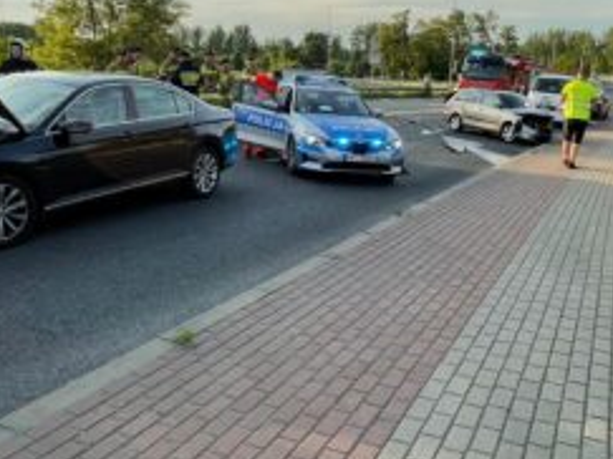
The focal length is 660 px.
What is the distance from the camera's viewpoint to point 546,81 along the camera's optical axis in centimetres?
2380

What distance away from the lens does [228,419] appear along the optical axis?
3.37 meters

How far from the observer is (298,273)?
579 centimetres

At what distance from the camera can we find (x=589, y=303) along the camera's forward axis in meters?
5.39

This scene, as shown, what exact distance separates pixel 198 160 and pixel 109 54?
2497 centimetres

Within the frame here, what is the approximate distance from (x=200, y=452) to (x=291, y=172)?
841 cm

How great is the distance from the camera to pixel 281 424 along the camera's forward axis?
3.34 meters

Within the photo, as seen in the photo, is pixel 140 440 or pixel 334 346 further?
pixel 334 346

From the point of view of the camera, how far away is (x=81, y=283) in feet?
17.6

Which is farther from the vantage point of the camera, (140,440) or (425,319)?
(425,319)

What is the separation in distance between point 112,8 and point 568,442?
31.8 m

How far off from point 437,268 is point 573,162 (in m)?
9.52

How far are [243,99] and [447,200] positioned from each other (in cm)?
498

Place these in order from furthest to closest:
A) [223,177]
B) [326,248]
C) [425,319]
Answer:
[223,177]
[326,248]
[425,319]

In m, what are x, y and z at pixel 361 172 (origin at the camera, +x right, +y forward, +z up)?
(0.91, 10.58, 0.92)

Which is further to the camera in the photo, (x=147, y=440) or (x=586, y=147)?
(x=586, y=147)

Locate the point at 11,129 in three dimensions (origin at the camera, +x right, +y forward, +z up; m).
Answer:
(-2.78, 6.34, 0.95)

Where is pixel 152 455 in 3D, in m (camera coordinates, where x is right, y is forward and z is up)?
(-0.69, 3.04, -1.01)

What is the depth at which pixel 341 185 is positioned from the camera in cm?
1066

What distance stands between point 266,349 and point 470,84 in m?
26.6

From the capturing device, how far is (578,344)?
4.52 m

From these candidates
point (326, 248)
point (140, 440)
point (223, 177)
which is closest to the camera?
point (140, 440)

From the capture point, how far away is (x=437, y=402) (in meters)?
3.64
